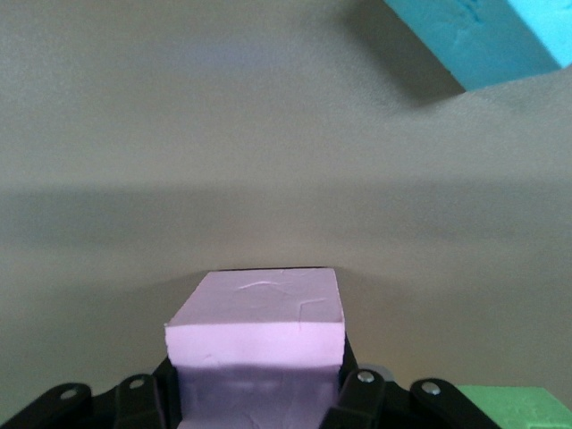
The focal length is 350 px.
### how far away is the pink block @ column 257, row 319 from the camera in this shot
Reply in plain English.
The depth of the pink block @ column 257, row 319 is 0.118 meters.

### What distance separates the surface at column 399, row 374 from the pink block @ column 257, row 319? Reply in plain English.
The estimated distance from the pink block @ column 257, row 319 to the surface at column 399, row 374 is 0.121 meters.

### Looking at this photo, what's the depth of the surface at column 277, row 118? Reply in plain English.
The camera's distance to the surface at column 277, row 118 comes out to 0.165 meters.

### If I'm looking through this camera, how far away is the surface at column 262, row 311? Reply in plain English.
The surface at column 262, row 311 has a depth from the camera of 0.124 meters.

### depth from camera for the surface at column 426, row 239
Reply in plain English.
The camera sees the surface at column 426, row 239 at a depth of 0.179 meters.

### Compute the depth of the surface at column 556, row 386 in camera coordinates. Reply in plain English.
The picture puts the surface at column 556, row 386 at a depth of 0.196 meters.

